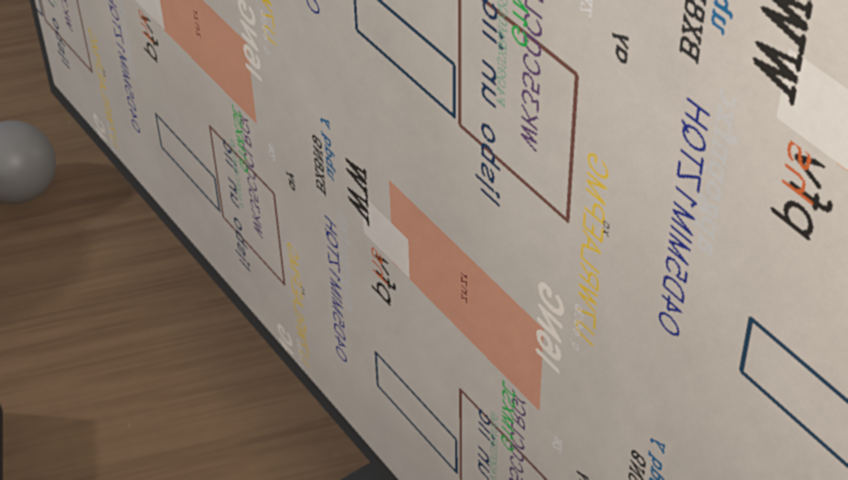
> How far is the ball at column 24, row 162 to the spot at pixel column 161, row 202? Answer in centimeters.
18.3 centimeters.
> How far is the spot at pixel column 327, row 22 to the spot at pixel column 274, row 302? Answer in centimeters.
16.9 centimeters.
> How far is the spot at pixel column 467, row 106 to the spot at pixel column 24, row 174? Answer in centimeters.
46.6 centimeters.
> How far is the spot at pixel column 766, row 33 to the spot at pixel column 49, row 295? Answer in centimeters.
56.3 centimeters.
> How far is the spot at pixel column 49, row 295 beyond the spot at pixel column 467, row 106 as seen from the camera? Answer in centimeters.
39.5 centimeters.
